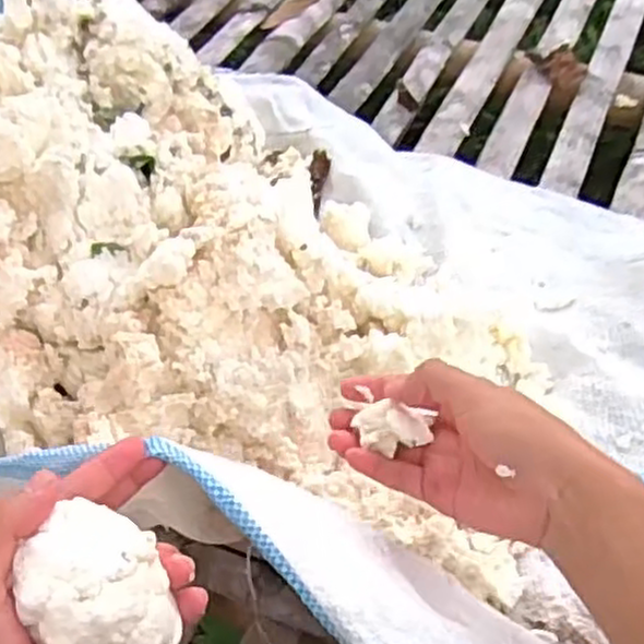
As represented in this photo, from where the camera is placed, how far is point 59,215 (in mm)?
608

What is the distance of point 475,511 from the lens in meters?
0.466

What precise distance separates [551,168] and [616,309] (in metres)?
0.215

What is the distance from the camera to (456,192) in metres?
0.846

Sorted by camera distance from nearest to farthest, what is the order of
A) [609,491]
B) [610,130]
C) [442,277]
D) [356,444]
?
1. [609,491]
2. [356,444]
3. [442,277]
4. [610,130]

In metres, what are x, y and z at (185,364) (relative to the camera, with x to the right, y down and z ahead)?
(-0.098, 0.030, 0.570)

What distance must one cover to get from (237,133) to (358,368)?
0.987 ft

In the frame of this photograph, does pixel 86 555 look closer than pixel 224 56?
Yes

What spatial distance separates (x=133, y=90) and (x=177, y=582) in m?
0.478

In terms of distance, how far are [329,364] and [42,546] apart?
345 mm

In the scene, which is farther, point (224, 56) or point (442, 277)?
point (224, 56)

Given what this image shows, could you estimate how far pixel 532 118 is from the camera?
0.942 m

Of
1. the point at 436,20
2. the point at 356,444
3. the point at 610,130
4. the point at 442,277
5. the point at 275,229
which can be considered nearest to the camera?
the point at 356,444

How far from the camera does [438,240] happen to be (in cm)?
79.8

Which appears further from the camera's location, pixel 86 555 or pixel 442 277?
pixel 442 277

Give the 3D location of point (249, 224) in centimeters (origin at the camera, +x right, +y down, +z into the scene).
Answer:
(-5.2, -6.6, 57.5)

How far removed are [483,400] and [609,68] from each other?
0.675 m

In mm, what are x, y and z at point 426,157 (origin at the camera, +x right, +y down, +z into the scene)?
(100, -161, 874)

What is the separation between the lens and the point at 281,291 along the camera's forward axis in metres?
0.583

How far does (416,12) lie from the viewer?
1.102 meters

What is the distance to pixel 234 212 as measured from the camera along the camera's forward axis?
1.936ft

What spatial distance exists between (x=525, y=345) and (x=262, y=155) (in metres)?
0.328

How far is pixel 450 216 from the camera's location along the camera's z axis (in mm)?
823
